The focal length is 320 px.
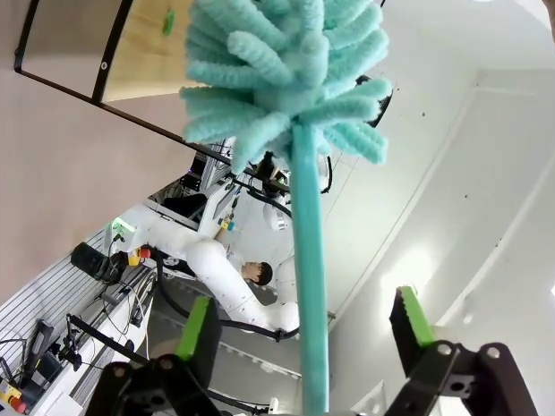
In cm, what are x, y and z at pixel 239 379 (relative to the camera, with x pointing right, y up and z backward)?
(-41.1, -183.2, -312.4)

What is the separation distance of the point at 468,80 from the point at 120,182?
3.65 meters

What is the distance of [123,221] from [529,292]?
2.06 meters

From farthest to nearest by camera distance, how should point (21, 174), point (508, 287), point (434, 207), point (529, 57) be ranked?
1. point (434, 207)
2. point (529, 57)
3. point (508, 287)
4. point (21, 174)

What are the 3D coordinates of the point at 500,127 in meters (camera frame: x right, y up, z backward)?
(1.956, 0.716, -2.321)

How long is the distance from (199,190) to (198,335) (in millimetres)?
2182

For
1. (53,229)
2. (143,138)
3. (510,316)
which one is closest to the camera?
(53,229)

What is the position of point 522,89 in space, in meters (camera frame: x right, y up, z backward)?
(2.122, 1.047, -2.116)

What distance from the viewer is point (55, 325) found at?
2.688ft

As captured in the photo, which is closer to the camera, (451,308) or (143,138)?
(143,138)

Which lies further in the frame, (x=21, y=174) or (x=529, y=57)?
(x=529, y=57)

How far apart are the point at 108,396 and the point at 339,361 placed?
3.94 metres

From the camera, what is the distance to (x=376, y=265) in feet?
12.79

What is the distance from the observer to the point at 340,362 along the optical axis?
346.4cm

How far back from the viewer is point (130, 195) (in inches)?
30.28

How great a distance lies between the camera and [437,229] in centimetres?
281.4

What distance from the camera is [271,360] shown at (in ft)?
11.52

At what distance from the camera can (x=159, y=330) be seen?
10.830ft

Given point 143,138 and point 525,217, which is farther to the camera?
point 525,217

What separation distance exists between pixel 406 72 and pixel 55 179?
11.694 feet

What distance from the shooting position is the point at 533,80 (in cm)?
196.2

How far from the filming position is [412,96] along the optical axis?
127.73 inches

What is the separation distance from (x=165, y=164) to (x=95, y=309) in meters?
0.62
